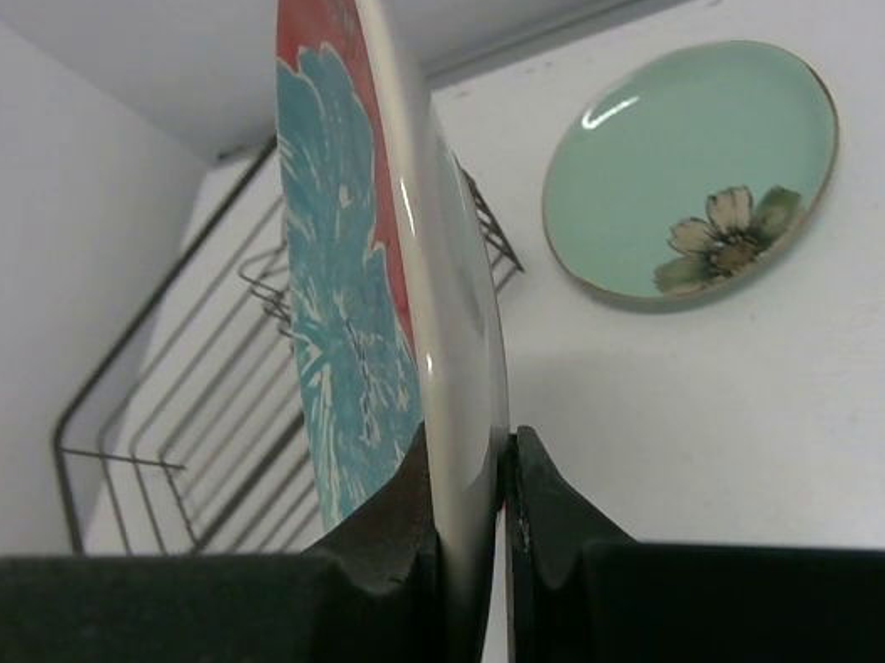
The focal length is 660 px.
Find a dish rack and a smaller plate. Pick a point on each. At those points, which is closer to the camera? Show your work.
Dish rack: at (182, 457), depth ~ 63.8 cm
Smaller plate: at (694, 170), depth ~ 44.2 cm
Comparison: 44.2 < 63.8
Closer to the camera: smaller plate
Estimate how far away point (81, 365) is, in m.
0.800
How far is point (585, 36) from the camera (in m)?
0.559
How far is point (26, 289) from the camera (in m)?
0.758
